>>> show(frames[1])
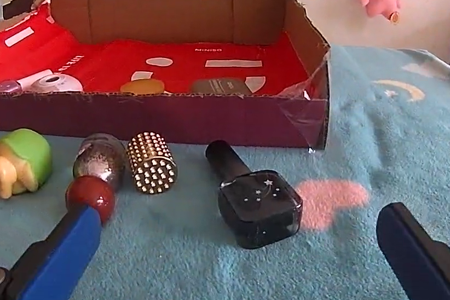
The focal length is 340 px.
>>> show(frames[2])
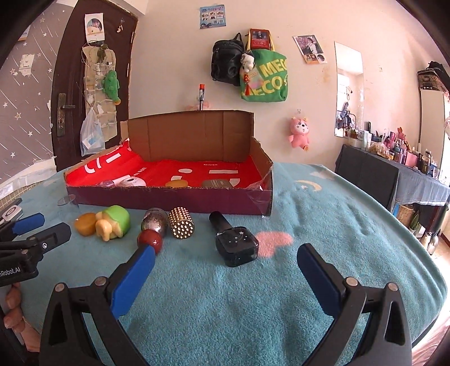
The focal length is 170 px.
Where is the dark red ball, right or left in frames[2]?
left
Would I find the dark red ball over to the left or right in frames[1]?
left
